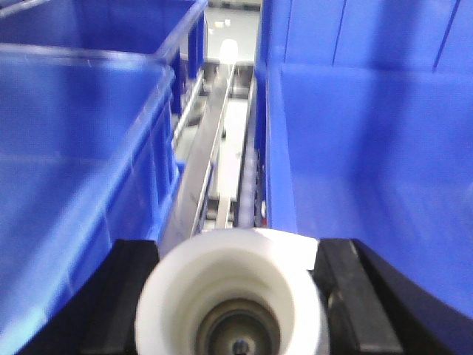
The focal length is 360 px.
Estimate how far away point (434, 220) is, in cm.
47.3
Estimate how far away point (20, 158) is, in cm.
53.8
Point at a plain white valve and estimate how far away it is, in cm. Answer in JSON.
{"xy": [233, 292], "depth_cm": 10.3}
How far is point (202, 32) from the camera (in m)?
0.880
